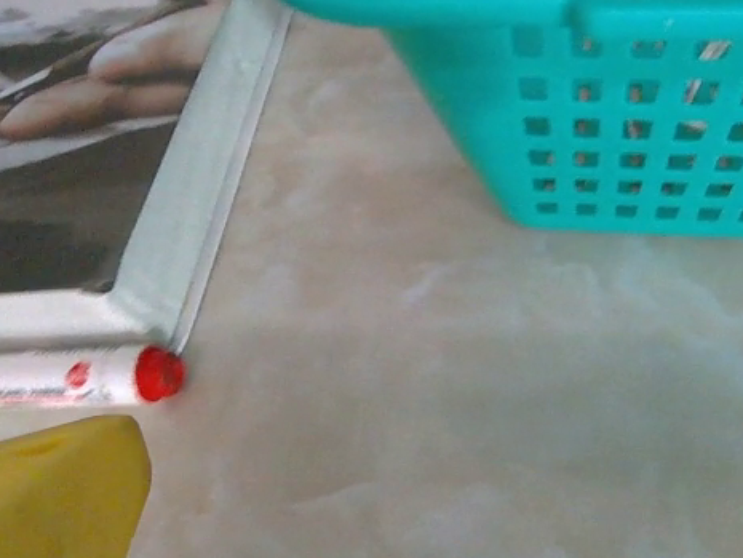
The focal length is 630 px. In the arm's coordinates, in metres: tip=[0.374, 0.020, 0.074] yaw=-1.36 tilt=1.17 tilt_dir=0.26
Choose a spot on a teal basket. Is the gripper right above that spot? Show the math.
Teal basket: at (643, 69)
Where the gripper would land: (489, 556)
Offset right in the image ≈ 0.036 m
Offset up in the image ≈ 0.061 m
Image right, in the arm's axes = (cos(yaw), sin(yaw)) = (cos(-1.36), sin(-1.36)) = (0.209, -0.978)
Image up, in the arm's axes = (-sin(yaw), cos(yaw)) = (0.978, 0.209)
Move = offset right × image right + offset up × image up = 0.036 × (0.209, -0.978) + 0.061 × (0.978, 0.209) = (0.067, -0.022) m
Target = tip + move = (0.374, 0.020) + (0.067, -0.022) = (0.441, -0.002) m
Distance to move = √(0.067² + (-0.022)²) = 0.071 m
Lined up (within 0.02 m)? 0.071 ≥ 0.02, so no
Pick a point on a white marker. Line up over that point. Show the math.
White marker: at (117, 376)
Where the gripper would land: (489, 556)
Offset right in the image ≈ -0.097 m
Offset up in the image ≈ 0.042 m
Image right, in the arm's axes = (cos(yaw), sin(yaw)) = (cos(-1.36), sin(-1.36)) = (0.209, -0.978)
Image up, in the arm's axes = (-sin(yaw), cos(yaw)) = (0.978, 0.209)
Move = offset right × image right + offset up × image up = -0.097 × (0.209, -0.978) + 0.042 × (0.978, 0.209) = (0.021, 0.104) m
Target = tip + move = (0.374, 0.020) + (0.021, 0.104) = (0.395, 0.124) m
Distance to move = √(0.021² + 0.104²) = 0.106 m
Already lined up (within 0.02 m)? 0.106 ≥ 0.02, so no
